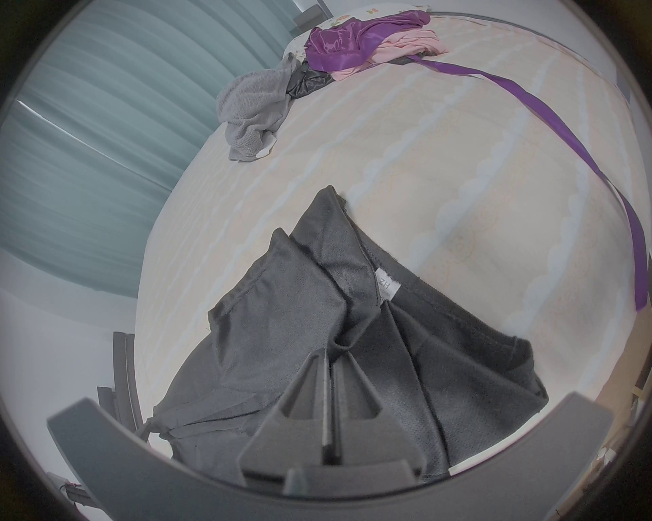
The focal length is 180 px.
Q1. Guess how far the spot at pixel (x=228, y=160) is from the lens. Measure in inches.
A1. roughly 13.9 in

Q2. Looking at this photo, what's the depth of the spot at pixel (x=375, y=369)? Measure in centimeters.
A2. roughly 9.1 cm

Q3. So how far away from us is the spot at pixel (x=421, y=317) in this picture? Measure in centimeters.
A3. roughly 9.3 cm

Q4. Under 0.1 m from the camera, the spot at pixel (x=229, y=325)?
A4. no

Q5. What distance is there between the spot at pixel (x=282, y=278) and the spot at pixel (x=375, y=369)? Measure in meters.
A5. roughly 0.102 m

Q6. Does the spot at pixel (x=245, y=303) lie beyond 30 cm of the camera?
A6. no

